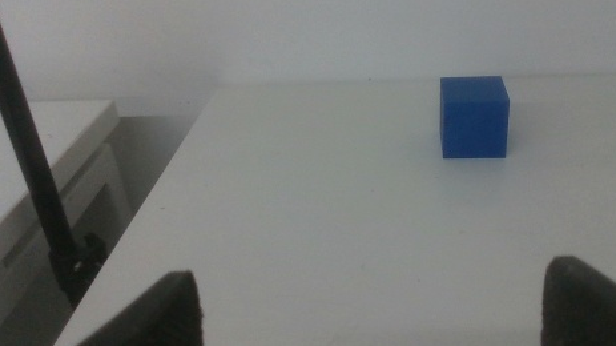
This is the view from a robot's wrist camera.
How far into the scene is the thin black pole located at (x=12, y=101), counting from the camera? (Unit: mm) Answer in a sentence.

Looking through the camera, the thin black pole located at (x=12, y=101) is about 406 millimeters away.

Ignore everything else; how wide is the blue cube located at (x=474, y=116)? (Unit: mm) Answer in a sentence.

The physical width of the blue cube located at (x=474, y=116) comes out to 51 millimeters.

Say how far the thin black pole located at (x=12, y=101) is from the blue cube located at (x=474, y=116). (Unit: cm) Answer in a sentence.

The direct distance between the thin black pole located at (x=12, y=101) and the blue cube located at (x=474, y=116) works out to 32.3 centimeters.

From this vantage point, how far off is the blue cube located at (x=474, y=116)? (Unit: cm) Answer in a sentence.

The blue cube located at (x=474, y=116) has a depth from the camera of 45.5 centimeters.

